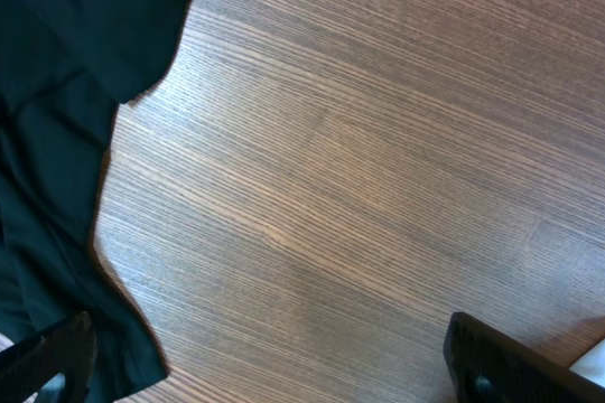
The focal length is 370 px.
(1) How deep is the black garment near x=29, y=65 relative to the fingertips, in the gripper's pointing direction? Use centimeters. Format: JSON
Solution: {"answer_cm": 18.1}
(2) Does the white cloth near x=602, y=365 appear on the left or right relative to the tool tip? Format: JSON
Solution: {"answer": "right"}
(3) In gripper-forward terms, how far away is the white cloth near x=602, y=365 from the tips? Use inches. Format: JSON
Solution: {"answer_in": 4.3}
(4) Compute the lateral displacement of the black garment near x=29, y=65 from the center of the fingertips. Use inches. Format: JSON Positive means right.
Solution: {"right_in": -6.3}
